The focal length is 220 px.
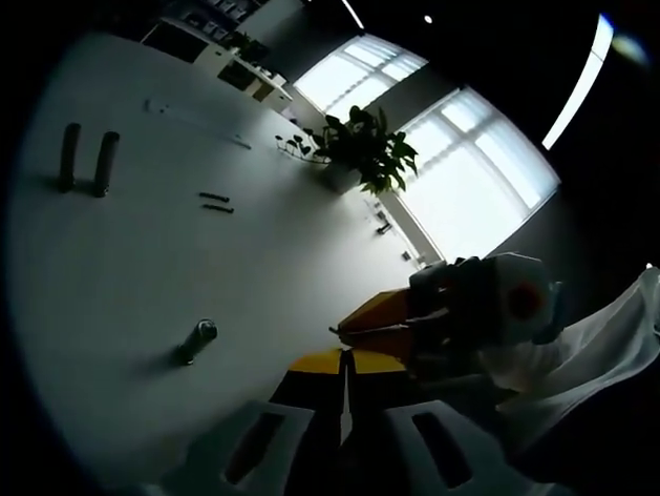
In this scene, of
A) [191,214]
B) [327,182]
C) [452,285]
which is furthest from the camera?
[327,182]

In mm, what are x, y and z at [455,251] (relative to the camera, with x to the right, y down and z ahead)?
(1368, 34, 2147)

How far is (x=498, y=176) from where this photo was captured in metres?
1.88

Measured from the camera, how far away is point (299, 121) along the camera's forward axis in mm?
3208

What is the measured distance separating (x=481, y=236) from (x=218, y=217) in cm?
249.2

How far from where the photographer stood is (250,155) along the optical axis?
0.47m

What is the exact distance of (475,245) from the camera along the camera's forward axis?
2041mm

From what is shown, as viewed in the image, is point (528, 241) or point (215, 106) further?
point (528, 241)

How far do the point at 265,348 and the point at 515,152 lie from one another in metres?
2.97

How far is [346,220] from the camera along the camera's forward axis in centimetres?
72.0

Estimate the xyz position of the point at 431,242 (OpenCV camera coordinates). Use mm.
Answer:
(1111, -67, 2254)

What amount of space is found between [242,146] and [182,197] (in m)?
0.29

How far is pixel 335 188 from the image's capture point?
83.6 cm

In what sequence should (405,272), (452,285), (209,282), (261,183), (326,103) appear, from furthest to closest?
(326,103) > (405,272) > (261,183) > (209,282) > (452,285)

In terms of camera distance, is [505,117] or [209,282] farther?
[505,117]

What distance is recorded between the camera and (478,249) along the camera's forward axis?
2.02 m

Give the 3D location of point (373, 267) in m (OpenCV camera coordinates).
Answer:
(0.123, 0.056, 0.628)

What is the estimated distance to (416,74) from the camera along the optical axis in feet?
7.29

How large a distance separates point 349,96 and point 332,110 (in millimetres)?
371

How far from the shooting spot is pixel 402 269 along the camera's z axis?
0.93 m

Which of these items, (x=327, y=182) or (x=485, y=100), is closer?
(x=327, y=182)

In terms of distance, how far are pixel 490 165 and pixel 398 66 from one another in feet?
6.87

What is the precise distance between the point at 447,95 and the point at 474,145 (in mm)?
785
